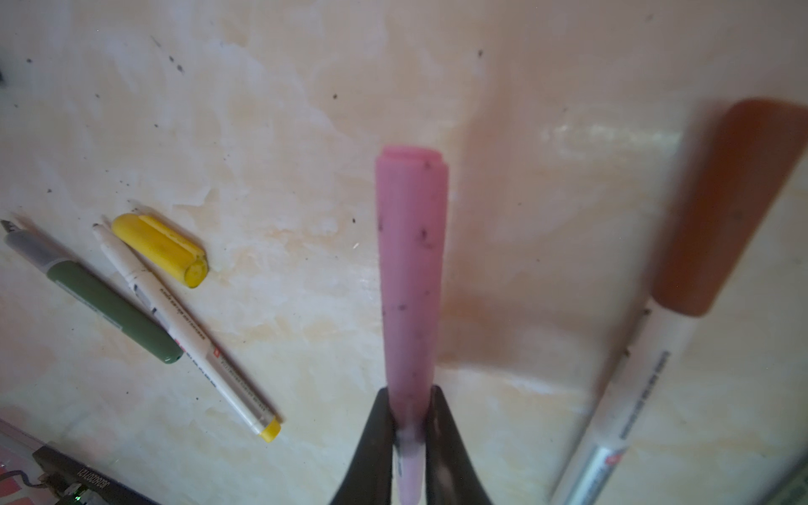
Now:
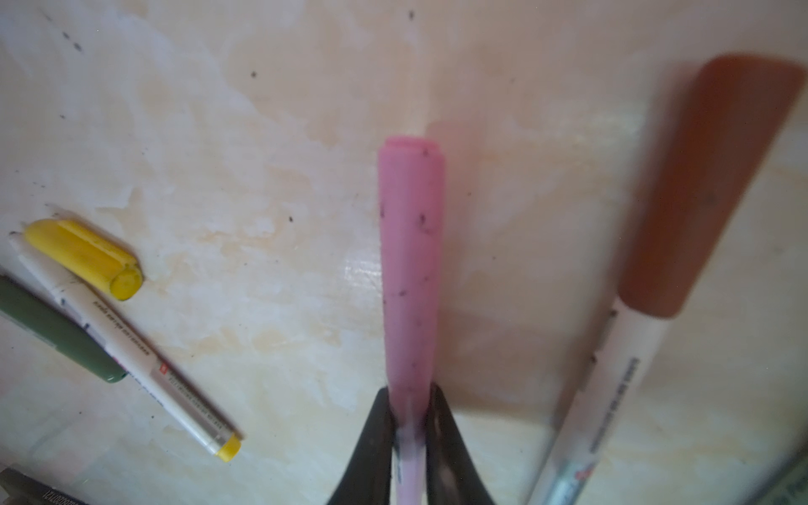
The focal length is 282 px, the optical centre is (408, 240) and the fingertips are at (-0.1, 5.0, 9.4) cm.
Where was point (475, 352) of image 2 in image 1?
[515, 345]
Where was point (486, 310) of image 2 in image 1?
[528, 307]
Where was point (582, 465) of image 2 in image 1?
[612, 451]
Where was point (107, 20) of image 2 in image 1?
[210, 47]
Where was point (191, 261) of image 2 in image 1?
[255, 255]
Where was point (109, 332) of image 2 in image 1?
[172, 316]
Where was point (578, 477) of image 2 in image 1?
[608, 462]
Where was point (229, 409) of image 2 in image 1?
[273, 393]
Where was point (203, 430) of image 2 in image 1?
[249, 411]
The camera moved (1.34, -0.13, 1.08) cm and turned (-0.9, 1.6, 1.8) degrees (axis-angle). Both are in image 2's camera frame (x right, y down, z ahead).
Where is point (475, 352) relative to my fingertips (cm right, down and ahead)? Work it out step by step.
Match in image 1: (515, 345)
Lens distortion: small
Corrected for the turn = (515, 345) rotated by (0.9, -1.6, -1.8) degrees = (509, 336)
Disparity in x = 509 − 475 = 34 px
Pixels from centre = 509 − 408 = 101 px
Depth = (focal length × move right − pixels from centre × move ahead) / disparity = (282 × 1.34 − 101 × 1.08) / 34 = (377.88 − 109.08) / 34 = 268.8 / 34 = 7.9 cm
Right of the camera = (x − centre x) × depth / focal length = (475 − 408) × 7.9 / 282 = 1.9 cm
Down from the camera = (y − centre y) × depth / focal length = (352 − 240) × 7.9 / 282 = 3.1 cm
From the fingertips = (right, down, depth) − fingertips = (1.9, 3.1, 7.9) − (-0.1, 5.0, 9.4) = (2.0, -1.9, -1.5) cm
Between the fingers? no
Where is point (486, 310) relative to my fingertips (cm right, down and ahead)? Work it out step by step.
Match in image 1: (528, 307)
Lens distortion: small
Corrected for the turn = (528, 307) rotated by (0.9, -1.6, -1.8) degrees = (520, 298)
Disparity in x = 520 − 486 = 34 px
Pixels from centre = 520 − 408 = 112 px
Depth = (focal length × move right − pixels from centre × move ahead) / disparity = (282 × 1.34 − 112 × 1.08) / 34 = (377.88 − 120.96) / 34 = 256.92 / 34 = 7.6 cm
Right of the camera = (x − centre x) × depth / focal length = (486 − 408) × 7.6 / 282 = 2.1 cm
Down from the camera = (y − centre y) × depth / focal length = (310 − 240) × 7.6 / 282 = 1.9 cm
From the fingertips = (right, down, depth) − fingertips = (2.1, 1.9, 7.6) − (-0.1, 5.0, 9.4) = (2.2, -3.1, -1.8) cm
Between the fingers? no
